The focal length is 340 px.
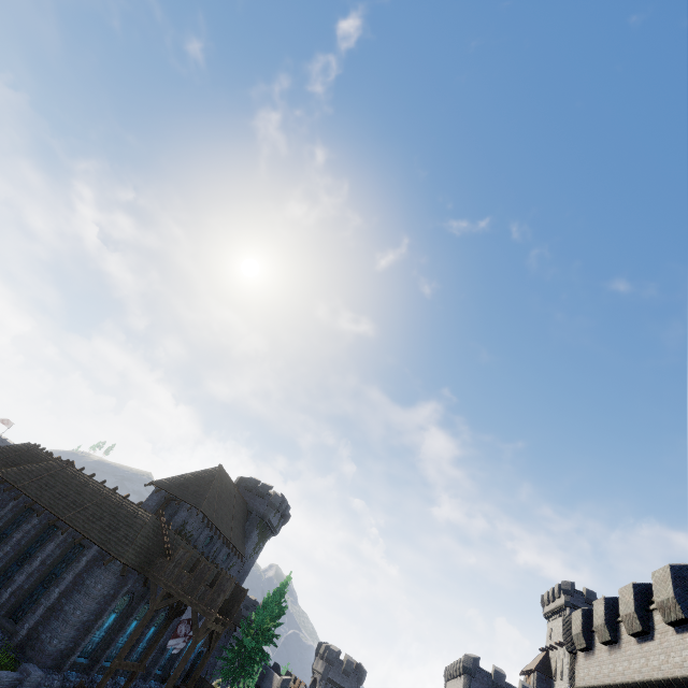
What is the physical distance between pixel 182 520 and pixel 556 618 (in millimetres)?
57695

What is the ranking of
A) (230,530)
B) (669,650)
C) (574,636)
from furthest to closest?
(230,530)
(574,636)
(669,650)

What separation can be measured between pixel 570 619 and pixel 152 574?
27.7 meters

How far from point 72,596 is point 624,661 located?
30.9 meters

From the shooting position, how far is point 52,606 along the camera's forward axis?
2158 centimetres

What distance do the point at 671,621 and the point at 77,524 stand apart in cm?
3405

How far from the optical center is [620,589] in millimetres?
16547

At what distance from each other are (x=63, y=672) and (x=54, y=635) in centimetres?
256

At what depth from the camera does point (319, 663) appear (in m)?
53.3

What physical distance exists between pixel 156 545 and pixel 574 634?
94.8 ft

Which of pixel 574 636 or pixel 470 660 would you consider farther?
pixel 470 660

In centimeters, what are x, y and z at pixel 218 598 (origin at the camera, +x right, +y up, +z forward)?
(-832, -1689, 2286)

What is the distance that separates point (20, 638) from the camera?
799 inches

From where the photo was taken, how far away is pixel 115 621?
24266mm

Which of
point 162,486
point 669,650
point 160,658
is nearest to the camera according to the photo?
point 669,650

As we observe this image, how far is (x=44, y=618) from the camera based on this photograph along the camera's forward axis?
69.7 ft

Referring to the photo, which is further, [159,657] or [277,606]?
[277,606]

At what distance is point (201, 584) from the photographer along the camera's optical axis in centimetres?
2347

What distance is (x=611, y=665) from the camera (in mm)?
16641

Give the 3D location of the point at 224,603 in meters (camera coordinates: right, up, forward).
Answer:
(-8.79, -19.03, 25.22)

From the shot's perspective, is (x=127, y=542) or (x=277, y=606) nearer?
(x=127, y=542)

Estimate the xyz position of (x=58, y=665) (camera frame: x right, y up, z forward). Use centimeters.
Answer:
(-1738, -1961, 2095)

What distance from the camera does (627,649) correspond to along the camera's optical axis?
15.8m
